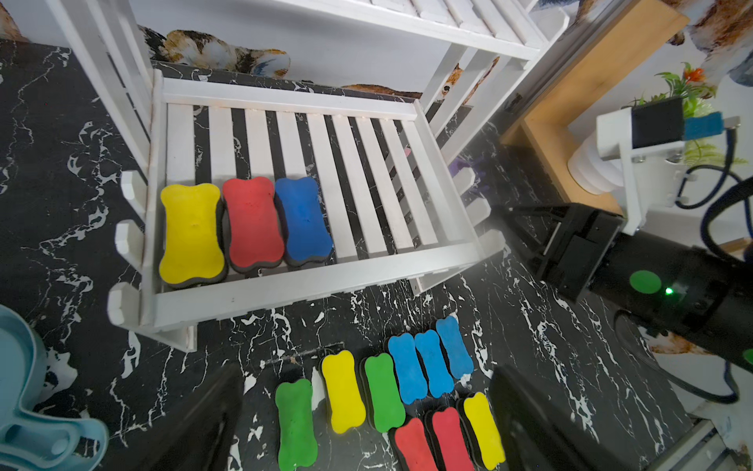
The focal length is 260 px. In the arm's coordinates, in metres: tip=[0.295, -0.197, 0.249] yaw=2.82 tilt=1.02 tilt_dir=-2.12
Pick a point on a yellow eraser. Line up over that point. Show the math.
Yellow eraser: pixel (191, 233)
Spot straight below the gripper: (295, 385)
Error right in the picture ≈ -0.093 m
Error up in the picture ≈ 0.081 m
Picture right, in the arm's axes = (cos(yaw), sin(yaw)) = (cos(2.82), sin(2.82)) = (-0.949, 0.316)
Picture up, in the arm's axes = (-sin(yaw), cos(yaw)) = (-0.316, -0.949)
Move = error right · picture right + error up · picture up = -0.093 · (-0.949, 0.316) + 0.081 · (-0.316, -0.949) = (0.063, -0.106) m
Goal = tip + move = (0.295, -0.197) + (0.063, -0.106) = (0.358, -0.303) m
Distance to move = √(0.063² + (-0.106)²) = 0.123 m
Lined up already (within 0.02 m)? 0.123 ≥ 0.02, so no
